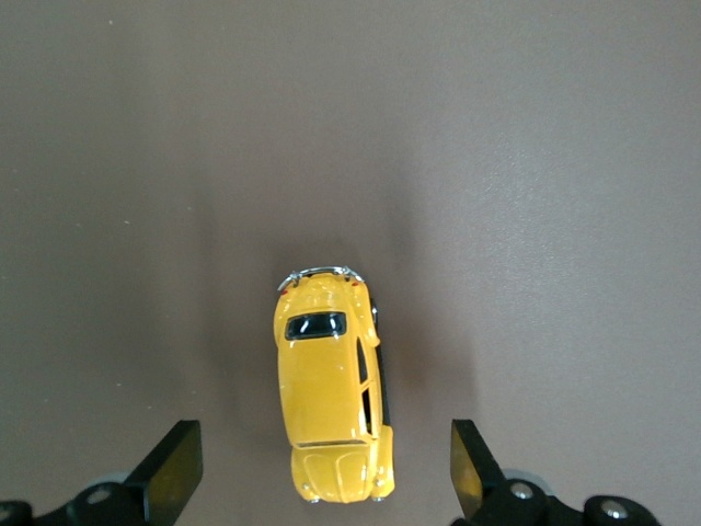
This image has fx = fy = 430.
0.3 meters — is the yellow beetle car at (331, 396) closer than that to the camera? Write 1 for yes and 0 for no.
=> 1
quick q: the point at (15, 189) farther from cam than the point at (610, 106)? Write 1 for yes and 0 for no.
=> 1
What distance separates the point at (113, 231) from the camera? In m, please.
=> 0.221 meters
